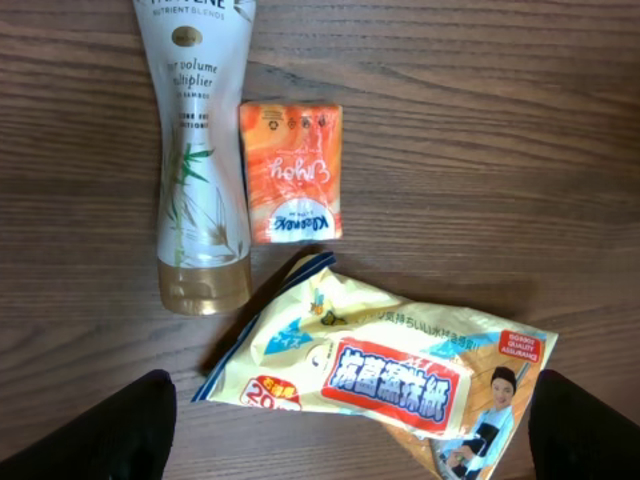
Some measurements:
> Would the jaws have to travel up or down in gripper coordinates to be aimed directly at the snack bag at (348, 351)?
Down
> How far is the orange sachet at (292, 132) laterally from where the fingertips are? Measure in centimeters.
Left by 2.6 centimeters
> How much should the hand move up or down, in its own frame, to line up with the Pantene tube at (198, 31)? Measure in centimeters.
Up by 7.2 centimeters
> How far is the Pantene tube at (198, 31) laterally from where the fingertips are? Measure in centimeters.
Left by 6.0 centimeters
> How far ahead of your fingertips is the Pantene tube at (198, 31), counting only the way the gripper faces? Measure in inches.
4.9 inches
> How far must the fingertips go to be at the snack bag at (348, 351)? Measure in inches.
7.1 inches
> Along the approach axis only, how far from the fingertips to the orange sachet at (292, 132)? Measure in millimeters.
149 millimeters
